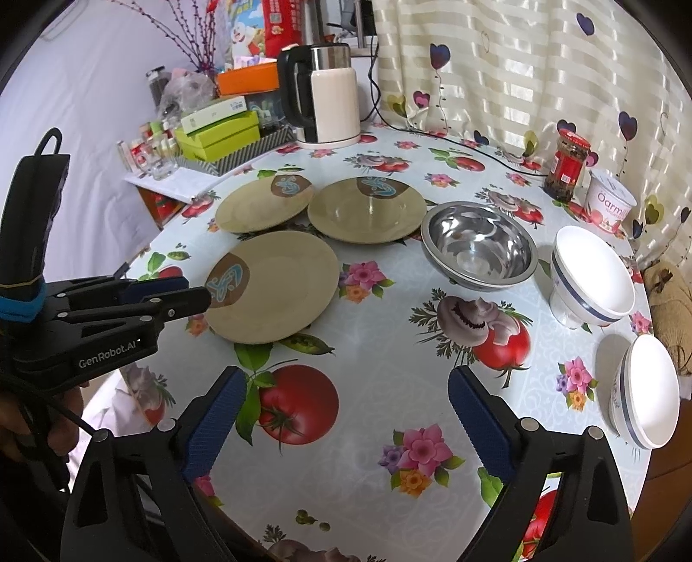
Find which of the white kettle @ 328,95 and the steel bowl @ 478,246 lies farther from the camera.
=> the white kettle
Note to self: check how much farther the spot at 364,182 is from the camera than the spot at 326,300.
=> approximately 12.1 cm
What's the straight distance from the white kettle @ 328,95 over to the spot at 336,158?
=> approximately 13.7 cm
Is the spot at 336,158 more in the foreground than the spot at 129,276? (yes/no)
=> no
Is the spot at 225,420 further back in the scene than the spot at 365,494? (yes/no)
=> no
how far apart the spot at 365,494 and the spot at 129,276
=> approximately 42.9 cm
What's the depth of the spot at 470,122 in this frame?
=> approximately 47.4 cm
